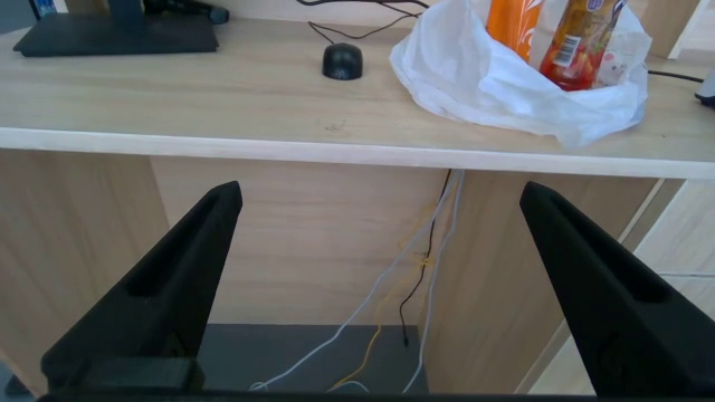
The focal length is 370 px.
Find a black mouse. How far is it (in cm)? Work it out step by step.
Location: (341, 56)
Endpoints: (323, 61), (362, 61)
Apparent size = 362 - 323 = 39 px
True size ~ 4.8 cm
Depth = focal length * true size / apparent size = 370 * 4.8 / 39 = 45.5 cm
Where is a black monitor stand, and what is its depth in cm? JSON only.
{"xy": [127, 32], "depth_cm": 50.0}
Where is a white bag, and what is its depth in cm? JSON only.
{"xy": [467, 78], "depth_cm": 33.0}
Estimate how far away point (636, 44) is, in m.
0.46
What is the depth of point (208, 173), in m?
0.86
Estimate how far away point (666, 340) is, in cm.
7.1
